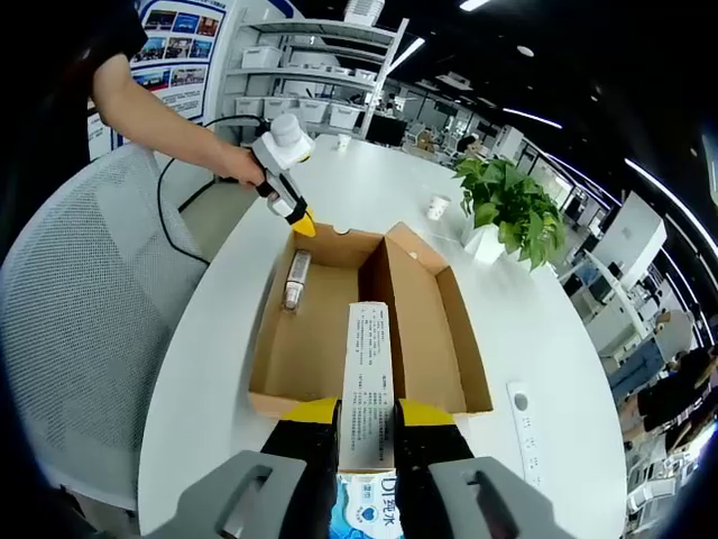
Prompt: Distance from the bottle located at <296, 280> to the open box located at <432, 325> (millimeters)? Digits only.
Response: 219

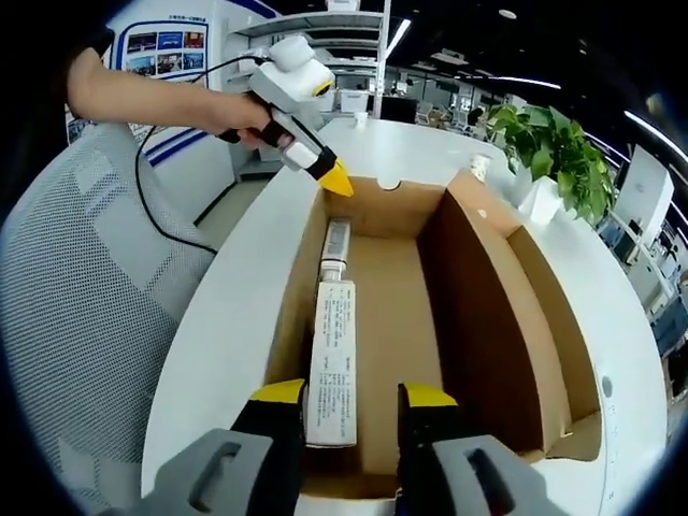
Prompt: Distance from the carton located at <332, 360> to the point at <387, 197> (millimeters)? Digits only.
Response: 210

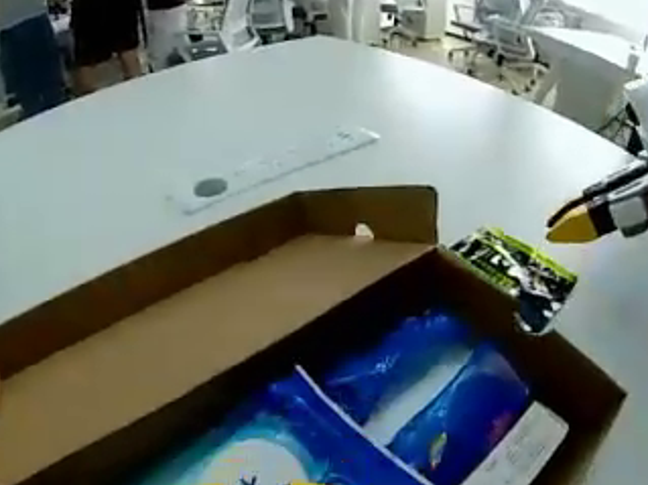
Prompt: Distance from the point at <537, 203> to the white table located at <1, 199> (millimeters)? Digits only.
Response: 724

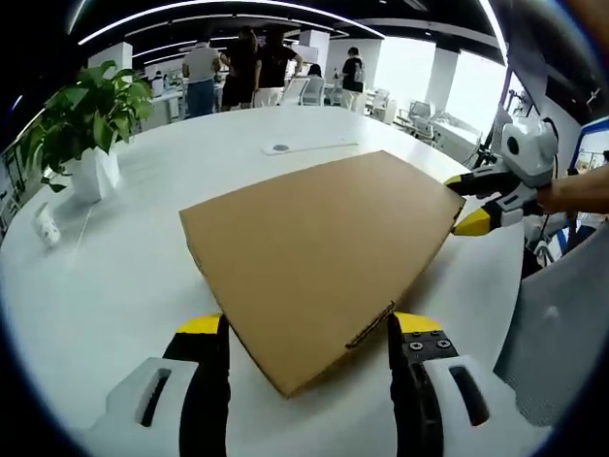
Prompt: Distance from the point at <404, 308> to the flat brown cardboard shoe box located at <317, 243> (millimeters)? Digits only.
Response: 151

